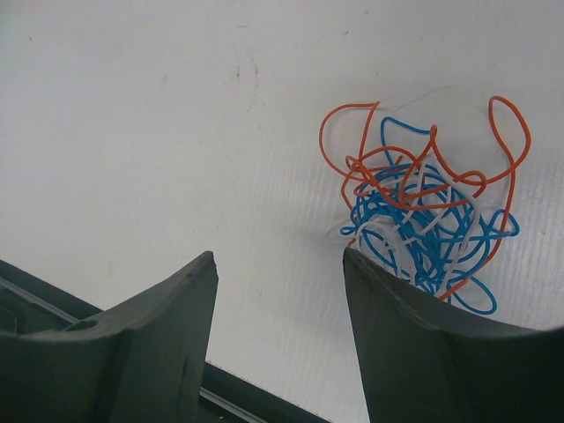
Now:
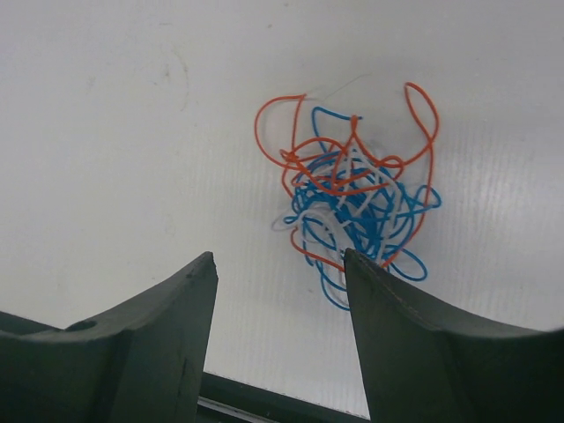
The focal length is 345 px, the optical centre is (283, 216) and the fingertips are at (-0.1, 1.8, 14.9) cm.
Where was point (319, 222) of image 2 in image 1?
[379, 236]
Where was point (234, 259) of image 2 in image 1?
[282, 265]
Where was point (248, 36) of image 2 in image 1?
[322, 42]
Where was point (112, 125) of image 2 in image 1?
[178, 121]
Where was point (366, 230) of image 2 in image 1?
[428, 251]
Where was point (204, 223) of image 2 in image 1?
[255, 225]
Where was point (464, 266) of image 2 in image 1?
[542, 306]
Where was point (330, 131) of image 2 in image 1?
[400, 144]
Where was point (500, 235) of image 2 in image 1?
out of view
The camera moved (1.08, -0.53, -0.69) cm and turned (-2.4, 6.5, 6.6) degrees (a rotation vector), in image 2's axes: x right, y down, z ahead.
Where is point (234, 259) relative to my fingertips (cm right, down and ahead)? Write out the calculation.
Match in image 1: (282, 265)
Lens distortion: small
Without the rotation = (282, 265) rotated by (2.4, -6.5, -6.6) degrees = (248, 253)
Shift in x = 248 - 234 = 14 px
Pixels from centre = 248 - 283 = -35 px
Depth = (focal length * move right - pixels from centre * move ahead) / shift = (345 * 1.08 - (-35) * (-0.69)) / 14 = (372.6 - 24.15) / 14 = 348.45 / 14 = 24.9 cm
Right of the camera = (x - centre x) * depth / focal length = (234 - 283) * 24.9 / 345 = -3.5 cm
Down from the camera = (y - centre y) * depth / focal length = (259 - 216) * 24.9 / 345 = 3.1 cm
From the fingertips = (right, down, depth) - fingertips = (-3.5, 3.1, 24.9) - (-0.1, 1.8, 14.9) = (-3.4, 1.3, 10.0) cm
Between the fingers? no
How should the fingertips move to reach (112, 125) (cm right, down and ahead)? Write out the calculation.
Match in image 1: (178, 121)
Lens distortion: small, but the shift is too small to rely on once the turn is undone
Depth ~ 28.0 cm
Right of the camera = (x - centre x) * depth / focal length = (112 - 283) * 28.0 / 345 = -13.9 cm
Down from the camera = (y - centre y) * depth / focal length = (125 - 216) * 28.0 / 345 = -7.4 cm
From the fingertips = (right, down, depth) - fingertips = (-13.9, -7.4, 28.0) - (-0.1, 1.8, 14.9) = (-13.8, -9.2, 13.1) cm
Between the fingers? no
